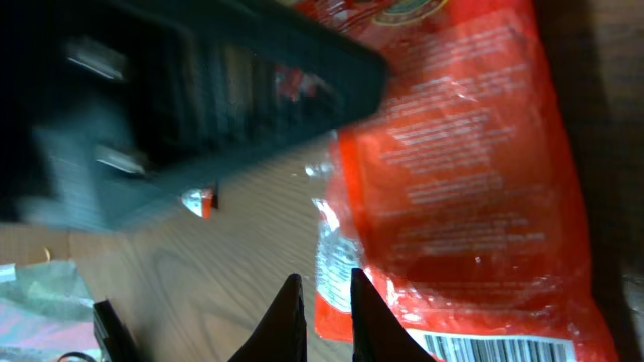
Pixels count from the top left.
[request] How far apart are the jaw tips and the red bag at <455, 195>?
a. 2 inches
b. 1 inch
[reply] a. 2 inches
